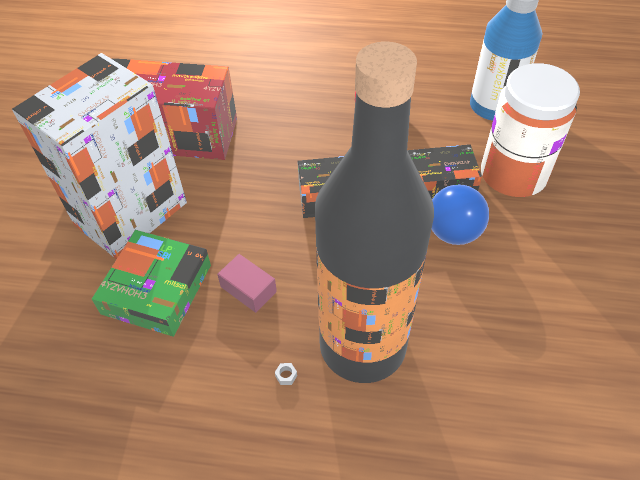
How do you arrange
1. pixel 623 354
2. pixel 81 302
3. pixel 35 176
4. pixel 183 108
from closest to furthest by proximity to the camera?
pixel 623 354 → pixel 81 302 → pixel 183 108 → pixel 35 176

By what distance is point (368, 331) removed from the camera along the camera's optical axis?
0.461 metres

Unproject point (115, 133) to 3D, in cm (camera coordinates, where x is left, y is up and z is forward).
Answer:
(16.8, 8.8, 52.5)

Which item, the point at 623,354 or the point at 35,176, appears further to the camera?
the point at 35,176

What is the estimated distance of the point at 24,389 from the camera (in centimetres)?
53.6

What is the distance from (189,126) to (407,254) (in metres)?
0.345

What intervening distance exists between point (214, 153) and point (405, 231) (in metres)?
0.353

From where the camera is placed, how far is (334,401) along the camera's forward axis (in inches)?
20.68

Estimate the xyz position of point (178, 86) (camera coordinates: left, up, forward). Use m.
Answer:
(0.144, 0.156, 0.647)

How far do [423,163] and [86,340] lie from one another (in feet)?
1.165

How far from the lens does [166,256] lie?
579 mm

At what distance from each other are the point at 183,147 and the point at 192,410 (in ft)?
0.946

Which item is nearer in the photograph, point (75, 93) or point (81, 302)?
point (75, 93)

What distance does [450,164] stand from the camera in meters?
0.627

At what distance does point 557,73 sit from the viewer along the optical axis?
580 millimetres

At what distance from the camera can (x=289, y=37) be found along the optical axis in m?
0.813

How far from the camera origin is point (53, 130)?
497mm
